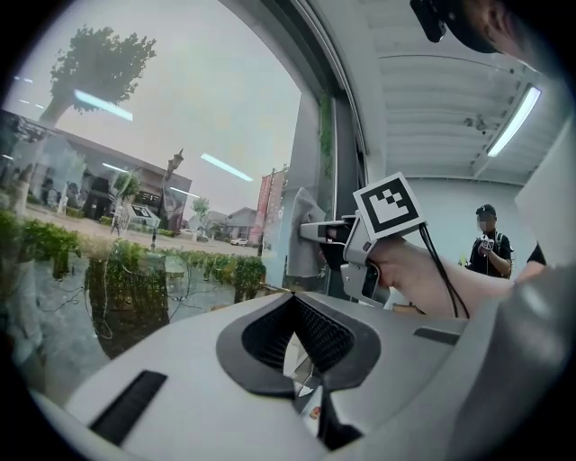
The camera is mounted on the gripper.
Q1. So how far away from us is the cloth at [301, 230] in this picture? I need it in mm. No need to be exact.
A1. 243

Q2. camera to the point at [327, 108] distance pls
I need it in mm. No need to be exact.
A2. 859

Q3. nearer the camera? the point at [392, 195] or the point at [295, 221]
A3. point at [392, 195]

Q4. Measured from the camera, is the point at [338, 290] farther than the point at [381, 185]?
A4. Yes

